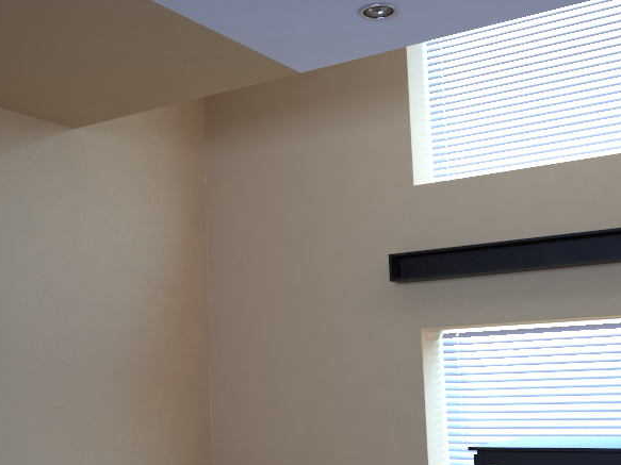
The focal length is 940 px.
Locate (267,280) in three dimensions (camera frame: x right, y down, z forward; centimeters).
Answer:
(-37, 42, 823)

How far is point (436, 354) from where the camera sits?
7609 mm

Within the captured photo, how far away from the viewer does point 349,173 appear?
7.93 meters

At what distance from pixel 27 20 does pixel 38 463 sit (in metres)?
3.19

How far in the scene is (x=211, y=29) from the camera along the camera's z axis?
5456mm

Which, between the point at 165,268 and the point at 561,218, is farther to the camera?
the point at 165,268

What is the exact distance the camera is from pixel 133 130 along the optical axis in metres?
7.95

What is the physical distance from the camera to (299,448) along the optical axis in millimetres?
7863

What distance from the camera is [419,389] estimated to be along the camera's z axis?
7.37 m

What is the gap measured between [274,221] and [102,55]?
283 centimetres

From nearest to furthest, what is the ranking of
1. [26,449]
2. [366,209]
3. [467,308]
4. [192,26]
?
[192,26], [26,449], [467,308], [366,209]

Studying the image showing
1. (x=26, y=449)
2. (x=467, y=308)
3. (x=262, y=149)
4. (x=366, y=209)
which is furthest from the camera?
(x=262, y=149)

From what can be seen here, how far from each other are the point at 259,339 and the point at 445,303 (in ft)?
5.80

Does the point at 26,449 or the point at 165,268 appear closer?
the point at 26,449

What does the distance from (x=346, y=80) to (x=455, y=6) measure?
9.16 feet

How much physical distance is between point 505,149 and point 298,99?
6.07 ft

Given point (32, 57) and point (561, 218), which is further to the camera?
point (561, 218)

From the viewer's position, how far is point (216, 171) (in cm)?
867

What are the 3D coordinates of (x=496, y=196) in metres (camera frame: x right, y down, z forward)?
(1.41, -0.27, 7.23)

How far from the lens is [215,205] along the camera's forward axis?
863 cm

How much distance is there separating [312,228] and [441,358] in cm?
153

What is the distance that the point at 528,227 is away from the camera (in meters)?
7.07

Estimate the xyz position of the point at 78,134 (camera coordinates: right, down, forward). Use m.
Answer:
(-1.83, -0.77, 7.38)
